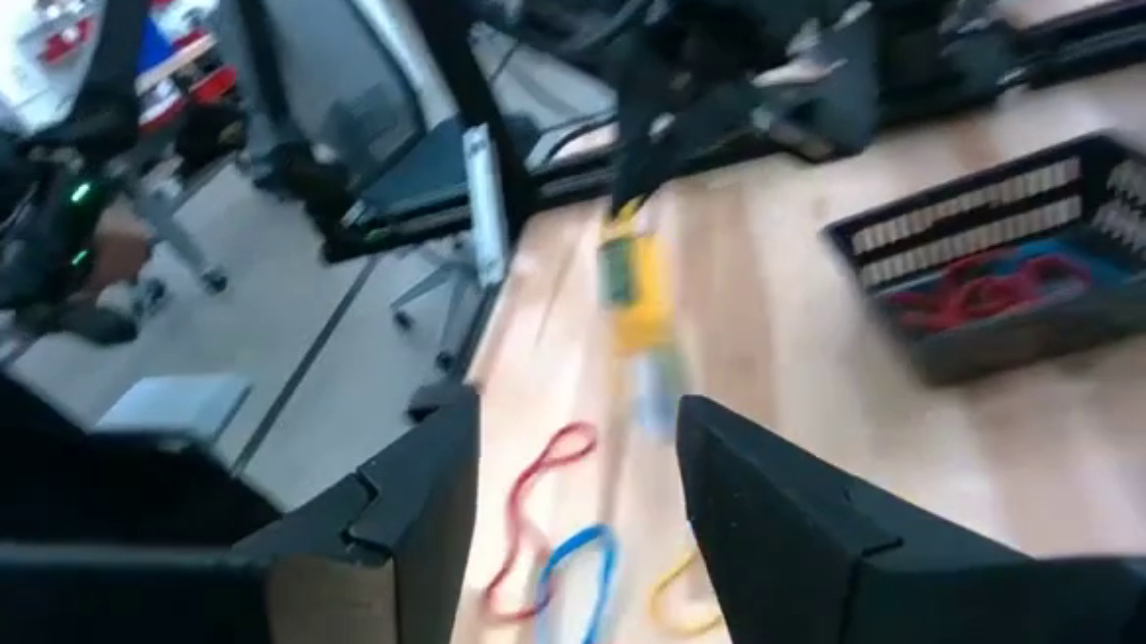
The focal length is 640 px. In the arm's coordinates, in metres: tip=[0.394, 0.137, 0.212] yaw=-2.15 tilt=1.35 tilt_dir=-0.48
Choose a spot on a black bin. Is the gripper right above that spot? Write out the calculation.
Black bin: at (1052, 207)
Spot straight below the gripper: below the picture
Offset right in the picture ≈ 0.239 m
Offset up in the picture ≈ 0.254 m
Picture right, in the arm's axes = (cos(yaw), sin(yaw)) = (cos(-2.15), sin(-2.15)) = (-0.547, -0.837)
Picture up, in the arm's axes = (-sin(yaw), cos(yaw)) = (0.837, -0.547)
Move = offset right · picture right + offset up · picture up = 0.239 · (-0.547, -0.837) + 0.254 · (0.837, -0.547) = (0.082, -0.339) m
Target = tip + move = (0.394, 0.137) + (0.082, -0.339) = (0.476, -0.202) m
Distance to move = √(0.082² + (-0.339)²) = 0.349 m
Lined up (within 0.02 m)? 0.349 ≥ 0.02, so no
